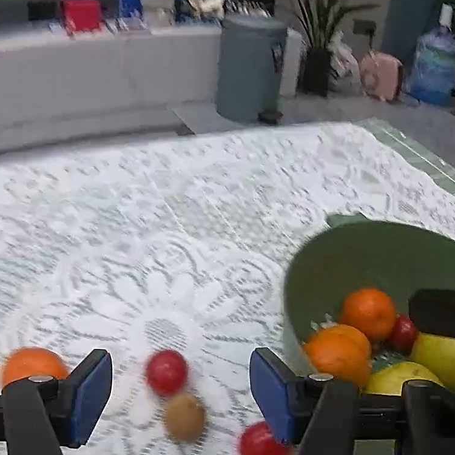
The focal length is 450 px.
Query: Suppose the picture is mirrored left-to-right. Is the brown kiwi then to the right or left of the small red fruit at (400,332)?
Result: right
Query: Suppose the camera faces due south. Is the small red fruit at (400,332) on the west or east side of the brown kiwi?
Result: west
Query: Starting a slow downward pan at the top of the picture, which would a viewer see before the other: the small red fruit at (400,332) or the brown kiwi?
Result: the small red fruit
